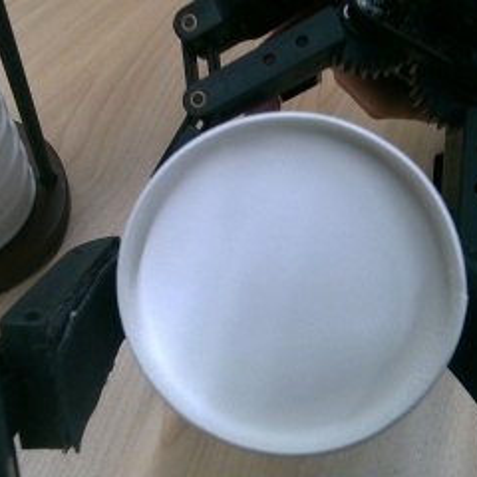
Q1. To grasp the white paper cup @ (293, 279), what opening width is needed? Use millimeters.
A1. Something like 61 mm.

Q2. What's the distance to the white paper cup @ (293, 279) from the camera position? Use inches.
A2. Close to 3.1 in.

